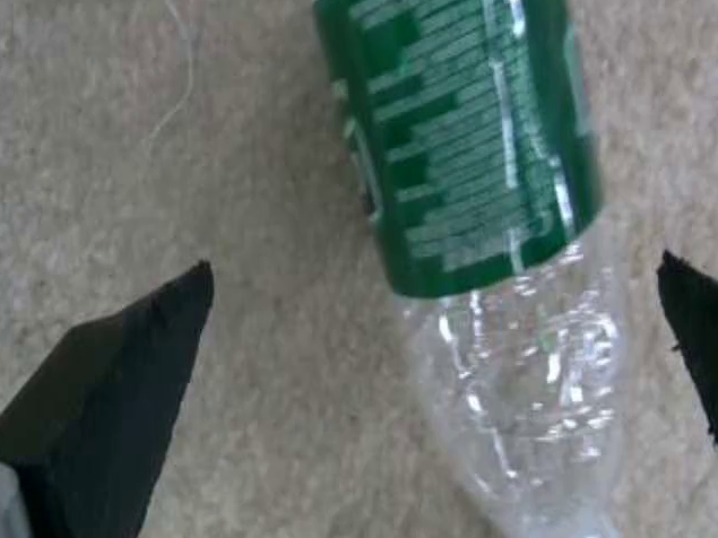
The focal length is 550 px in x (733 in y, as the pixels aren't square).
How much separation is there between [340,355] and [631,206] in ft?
0.334

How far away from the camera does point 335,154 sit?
0.149m

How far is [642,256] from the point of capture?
177mm

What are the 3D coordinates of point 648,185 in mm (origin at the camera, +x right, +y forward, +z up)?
(95, 175, 21)

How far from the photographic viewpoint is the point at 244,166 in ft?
0.471

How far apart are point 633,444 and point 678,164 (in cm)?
7.4

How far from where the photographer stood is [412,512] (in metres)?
0.165

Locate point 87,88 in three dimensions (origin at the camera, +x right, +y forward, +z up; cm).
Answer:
(-6.3, 13.3, 3.2)

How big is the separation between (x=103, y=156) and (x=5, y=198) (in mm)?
22

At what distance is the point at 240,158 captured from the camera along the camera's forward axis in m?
0.143

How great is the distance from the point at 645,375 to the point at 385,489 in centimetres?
9.5

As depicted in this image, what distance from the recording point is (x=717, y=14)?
17.6 centimetres

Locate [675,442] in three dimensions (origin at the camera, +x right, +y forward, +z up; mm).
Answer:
(113, 189, -47)

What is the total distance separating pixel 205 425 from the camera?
0.147 m

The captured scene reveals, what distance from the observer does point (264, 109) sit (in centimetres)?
14.3

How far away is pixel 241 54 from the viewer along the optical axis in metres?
0.141

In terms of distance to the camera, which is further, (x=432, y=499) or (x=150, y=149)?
(x=432, y=499)

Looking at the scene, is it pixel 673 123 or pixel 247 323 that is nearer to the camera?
pixel 247 323

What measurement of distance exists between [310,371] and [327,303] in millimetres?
15

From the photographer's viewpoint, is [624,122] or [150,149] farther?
[624,122]

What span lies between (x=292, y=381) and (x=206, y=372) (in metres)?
0.022
